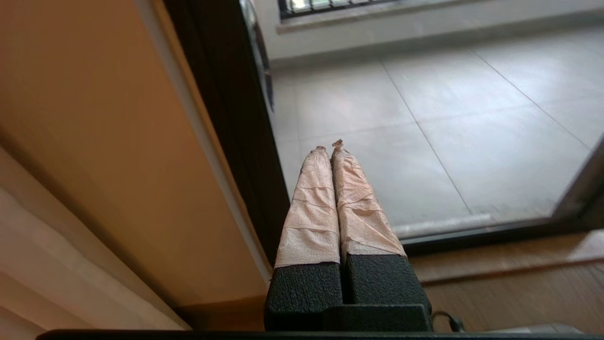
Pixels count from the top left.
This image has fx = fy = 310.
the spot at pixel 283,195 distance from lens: 596 mm
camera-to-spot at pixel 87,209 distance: 365 mm
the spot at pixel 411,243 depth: 876 mm
